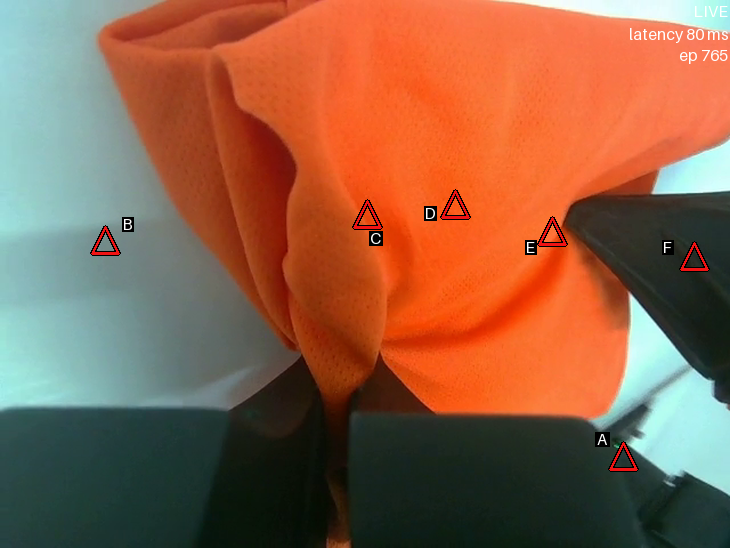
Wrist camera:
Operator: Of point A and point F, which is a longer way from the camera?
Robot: Point A
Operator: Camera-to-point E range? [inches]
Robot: Approximately 6.8 inches
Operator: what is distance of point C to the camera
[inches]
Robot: Approximately 4.3 inches
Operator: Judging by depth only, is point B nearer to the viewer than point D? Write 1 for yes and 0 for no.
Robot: 1
